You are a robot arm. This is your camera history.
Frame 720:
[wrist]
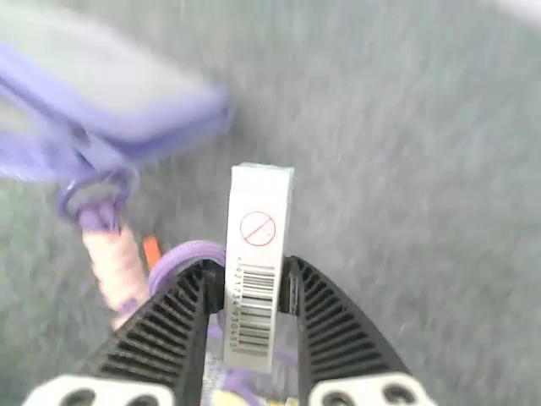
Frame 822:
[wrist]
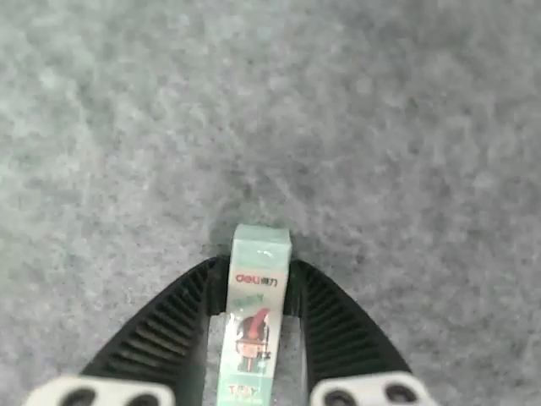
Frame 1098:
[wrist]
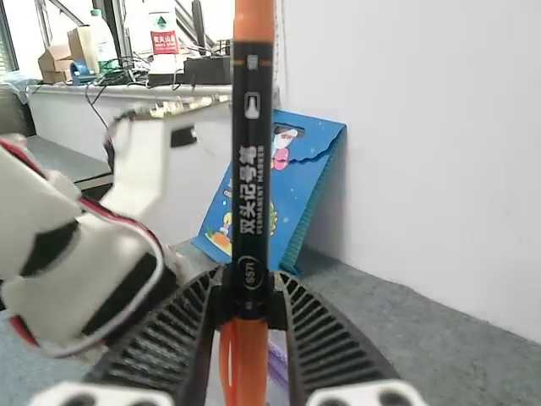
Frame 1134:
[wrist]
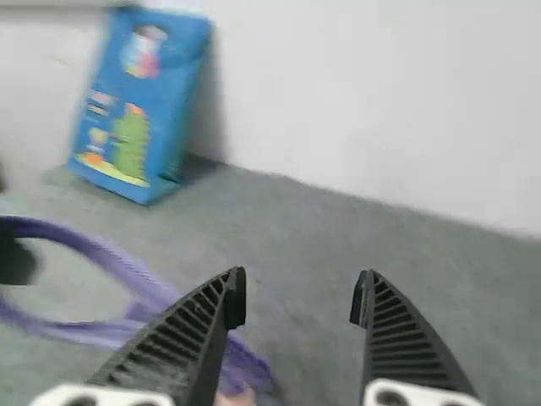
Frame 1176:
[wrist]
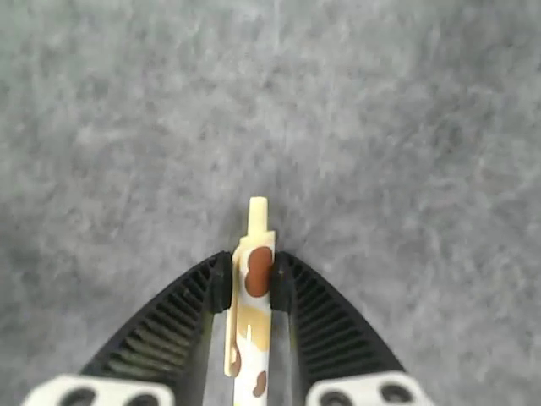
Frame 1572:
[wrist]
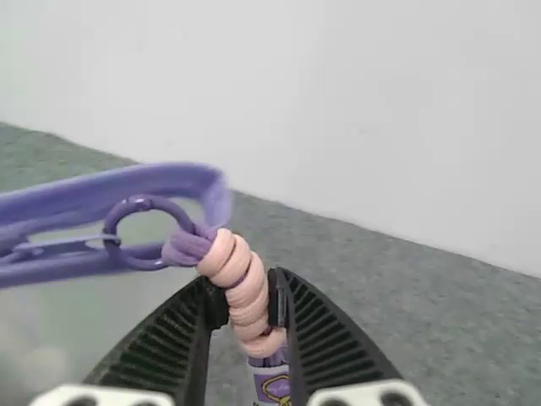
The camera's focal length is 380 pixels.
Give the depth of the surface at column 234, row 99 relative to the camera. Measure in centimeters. 46.8 centimeters or so.
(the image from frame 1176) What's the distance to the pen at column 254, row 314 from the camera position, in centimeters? Somewhere near 11.6 centimeters.
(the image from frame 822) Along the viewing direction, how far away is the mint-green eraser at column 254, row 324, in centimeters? Depth: 11.5 centimeters.
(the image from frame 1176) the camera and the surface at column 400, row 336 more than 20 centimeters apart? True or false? false
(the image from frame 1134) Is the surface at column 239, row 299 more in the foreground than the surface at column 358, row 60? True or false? true
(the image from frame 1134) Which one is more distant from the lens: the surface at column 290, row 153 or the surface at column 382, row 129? The surface at column 290, row 153 is further.
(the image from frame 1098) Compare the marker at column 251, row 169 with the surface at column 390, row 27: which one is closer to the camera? That's the marker at column 251, row 169.
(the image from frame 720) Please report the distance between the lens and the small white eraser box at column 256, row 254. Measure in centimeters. Looks like 11.3 centimeters.
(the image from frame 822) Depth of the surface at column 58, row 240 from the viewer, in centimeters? 12.1 centimeters.
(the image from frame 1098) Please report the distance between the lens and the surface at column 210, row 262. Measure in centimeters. I'd estimate 63.0 centimeters.
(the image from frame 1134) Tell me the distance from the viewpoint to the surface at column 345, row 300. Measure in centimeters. I'd estimate 36.4 centimeters.
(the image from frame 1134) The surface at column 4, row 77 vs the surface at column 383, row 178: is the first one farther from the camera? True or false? true
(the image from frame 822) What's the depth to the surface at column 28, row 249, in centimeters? It's about 11.9 centimeters away.
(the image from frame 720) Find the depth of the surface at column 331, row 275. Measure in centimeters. Its depth is about 27.2 centimeters.
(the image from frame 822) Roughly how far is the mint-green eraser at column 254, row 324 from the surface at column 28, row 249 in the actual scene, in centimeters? 7.4 centimeters or so.
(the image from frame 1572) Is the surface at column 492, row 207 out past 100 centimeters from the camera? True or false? false
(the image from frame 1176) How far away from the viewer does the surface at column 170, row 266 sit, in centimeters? I'd say 12.7 centimeters.
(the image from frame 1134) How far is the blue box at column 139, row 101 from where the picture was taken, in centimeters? 51.7 centimeters from the camera.
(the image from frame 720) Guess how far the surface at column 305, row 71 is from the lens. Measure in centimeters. Approximately 32.8 centimeters.
